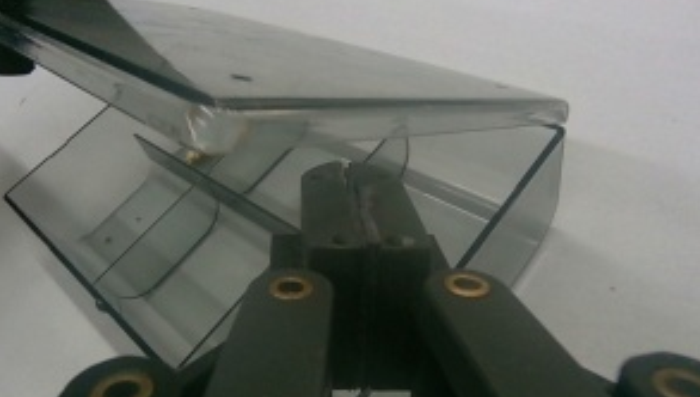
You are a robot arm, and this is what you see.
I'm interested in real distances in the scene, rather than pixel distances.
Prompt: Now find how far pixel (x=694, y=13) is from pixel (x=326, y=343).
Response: ~241 millimeters

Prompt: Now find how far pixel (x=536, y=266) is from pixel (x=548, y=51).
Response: ~110 millimeters

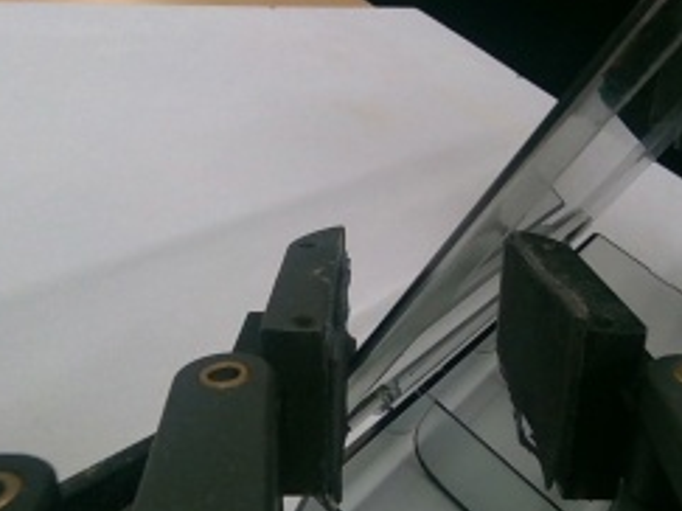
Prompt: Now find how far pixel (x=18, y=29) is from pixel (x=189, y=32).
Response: ~100 millimeters

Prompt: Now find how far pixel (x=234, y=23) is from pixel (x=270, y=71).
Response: ~64 millimeters

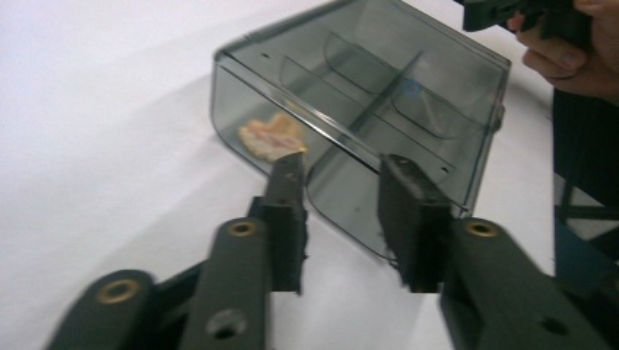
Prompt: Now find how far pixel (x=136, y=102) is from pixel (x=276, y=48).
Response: ~81 millimeters

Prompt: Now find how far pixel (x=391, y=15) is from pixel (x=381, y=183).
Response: ~204 millimeters

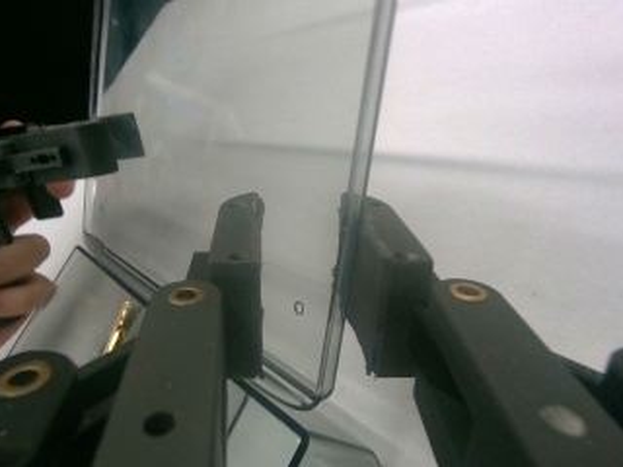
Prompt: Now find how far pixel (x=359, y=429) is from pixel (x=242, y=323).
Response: ~75 millimeters

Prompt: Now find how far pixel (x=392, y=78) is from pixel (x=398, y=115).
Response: ~24 millimeters

